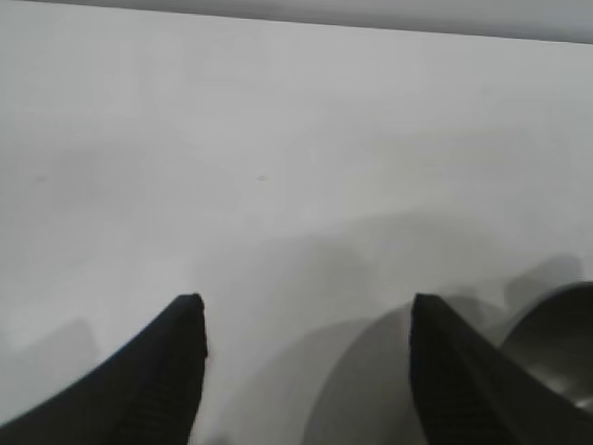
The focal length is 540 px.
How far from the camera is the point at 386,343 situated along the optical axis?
30.7cm

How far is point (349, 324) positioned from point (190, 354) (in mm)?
200

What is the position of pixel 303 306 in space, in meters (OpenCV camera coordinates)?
(0.004, 0.045, 0.290)

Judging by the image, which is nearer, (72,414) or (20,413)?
(72,414)

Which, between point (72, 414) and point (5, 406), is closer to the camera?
point (72, 414)

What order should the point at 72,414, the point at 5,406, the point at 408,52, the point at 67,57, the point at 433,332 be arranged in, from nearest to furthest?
the point at 72,414
the point at 433,332
the point at 5,406
the point at 67,57
the point at 408,52

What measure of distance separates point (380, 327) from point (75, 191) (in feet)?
0.579

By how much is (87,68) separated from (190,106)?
2.14 inches

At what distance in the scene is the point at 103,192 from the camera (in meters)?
0.260

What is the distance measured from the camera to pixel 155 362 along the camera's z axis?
9.1 centimetres

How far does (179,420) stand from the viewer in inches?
4.07

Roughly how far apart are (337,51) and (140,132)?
6.21 inches

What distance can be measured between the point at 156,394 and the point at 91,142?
0.204 meters

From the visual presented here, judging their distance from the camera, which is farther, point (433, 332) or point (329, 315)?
point (329, 315)

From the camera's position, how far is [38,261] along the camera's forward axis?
0.237 meters

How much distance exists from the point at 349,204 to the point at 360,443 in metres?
0.134

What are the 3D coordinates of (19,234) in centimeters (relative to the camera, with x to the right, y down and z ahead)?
(-11.9, 0.5, 23.7)

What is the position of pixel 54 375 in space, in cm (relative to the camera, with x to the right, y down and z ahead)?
(-9.8, 6.2, 22.5)

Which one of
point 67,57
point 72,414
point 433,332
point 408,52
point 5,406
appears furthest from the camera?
point 408,52

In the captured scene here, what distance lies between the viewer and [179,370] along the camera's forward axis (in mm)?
102

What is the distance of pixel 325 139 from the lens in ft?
1.110

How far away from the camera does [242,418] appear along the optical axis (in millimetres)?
255

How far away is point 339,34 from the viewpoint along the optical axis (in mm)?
376
